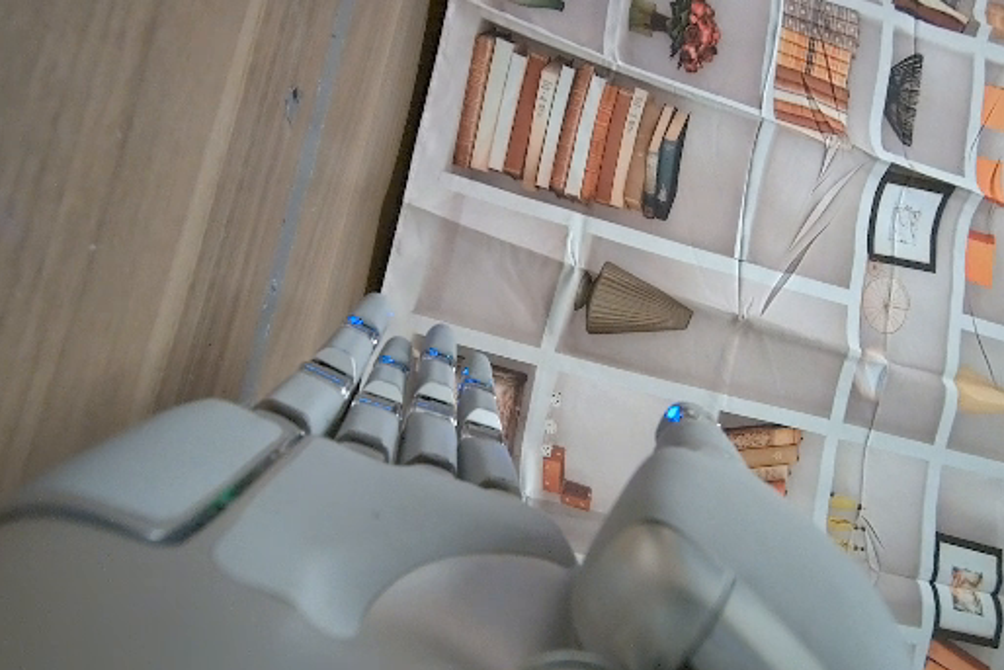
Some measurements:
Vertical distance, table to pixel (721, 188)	362 millimetres
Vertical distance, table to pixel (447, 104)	40 millimetres
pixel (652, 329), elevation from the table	316 millimetres
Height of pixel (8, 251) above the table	0 millimetres
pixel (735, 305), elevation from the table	403 millimetres
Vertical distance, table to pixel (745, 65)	364 millimetres
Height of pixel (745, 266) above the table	409 millimetres
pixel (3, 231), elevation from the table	0 millimetres
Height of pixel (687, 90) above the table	295 millimetres
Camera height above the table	100 millimetres
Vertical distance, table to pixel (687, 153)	313 millimetres
